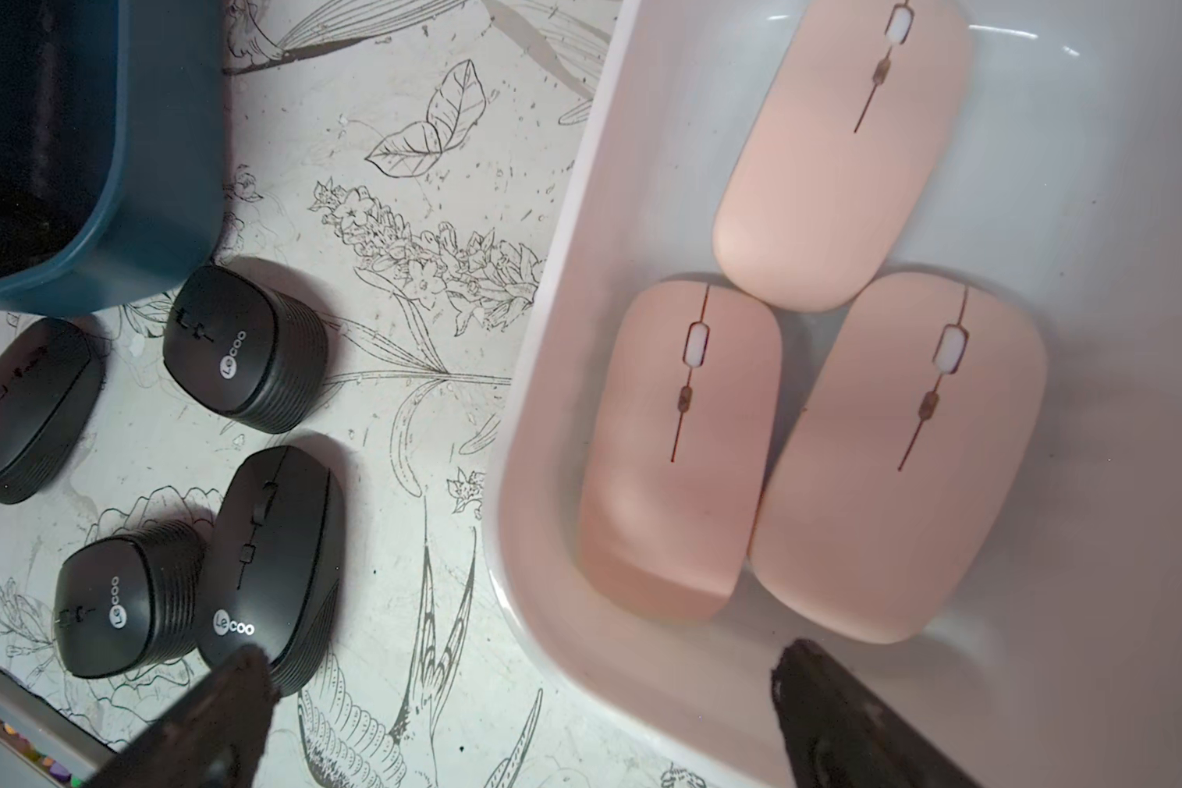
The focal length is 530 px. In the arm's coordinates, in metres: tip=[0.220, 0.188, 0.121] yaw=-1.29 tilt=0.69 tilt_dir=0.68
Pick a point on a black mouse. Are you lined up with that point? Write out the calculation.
Black mouse: pixel (272, 565)
Spot straight below the gripper: (606, 579)
Error right in the image ≈ -0.135 m
Error up in the image ≈ -0.002 m
Image right, in the arm's axes = (cos(yaw), sin(yaw)) = (cos(-1.29), sin(-1.29)) = (0.277, -0.961)
Image up, in the arm's axes = (-sin(yaw), cos(yaw)) = (0.961, 0.277)
Move = error right × image right + error up × image up = -0.135 × (0.277, -0.961) + (-0.002) × (0.961, 0.277) = (-0.039, 0.129) m
Goal = tip + move = (0.220, 0.188) + (-0.039, 0.129) = (0.181, 0.317) m
Distance to move = √((-0.039)² + 0.129²) = 0.135 m
Lined up (within 0.02 m)? 0.135 ≥ 0.02, so no
